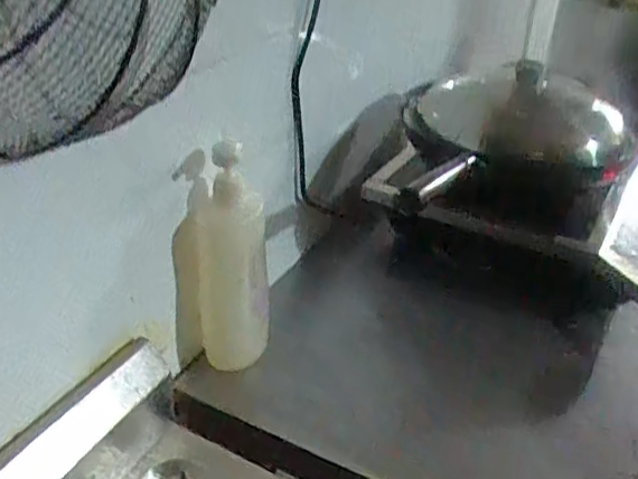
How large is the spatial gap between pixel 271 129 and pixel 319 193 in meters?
0.273

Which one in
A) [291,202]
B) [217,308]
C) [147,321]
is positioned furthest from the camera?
[291,202]

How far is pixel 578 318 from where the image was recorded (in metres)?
0.895

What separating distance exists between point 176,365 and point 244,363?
0.086m

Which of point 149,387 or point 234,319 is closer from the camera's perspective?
point 149,387

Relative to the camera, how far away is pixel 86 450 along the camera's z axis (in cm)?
63.9

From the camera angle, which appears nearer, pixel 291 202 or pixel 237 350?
pixel 237 350

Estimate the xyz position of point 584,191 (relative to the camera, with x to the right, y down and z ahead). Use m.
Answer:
(0.386, -0.069, 0.969)

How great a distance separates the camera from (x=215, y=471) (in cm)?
70.0

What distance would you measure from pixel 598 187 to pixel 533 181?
125 mm

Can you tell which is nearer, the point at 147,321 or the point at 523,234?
the point at 147,321

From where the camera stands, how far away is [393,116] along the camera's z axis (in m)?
1.030

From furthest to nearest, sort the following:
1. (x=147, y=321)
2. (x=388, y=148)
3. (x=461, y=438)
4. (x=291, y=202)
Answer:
(x=388, y=148), (x=291, y=202), (x=461, y=438), (x=147, y=321)

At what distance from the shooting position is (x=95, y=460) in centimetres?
64.7

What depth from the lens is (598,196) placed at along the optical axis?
0.996 m

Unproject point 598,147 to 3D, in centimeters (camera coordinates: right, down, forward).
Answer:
(37.9, -12.5, 90.6)

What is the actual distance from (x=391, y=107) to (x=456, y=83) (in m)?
0.176

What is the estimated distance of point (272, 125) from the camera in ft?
2.895

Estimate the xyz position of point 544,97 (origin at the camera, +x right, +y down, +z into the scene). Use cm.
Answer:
(35.5, -22.3, 105.1)

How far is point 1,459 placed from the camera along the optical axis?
588 millimetres

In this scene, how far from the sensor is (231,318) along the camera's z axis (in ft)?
2.599

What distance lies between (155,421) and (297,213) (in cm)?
40.7

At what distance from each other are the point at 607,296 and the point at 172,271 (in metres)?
0.570
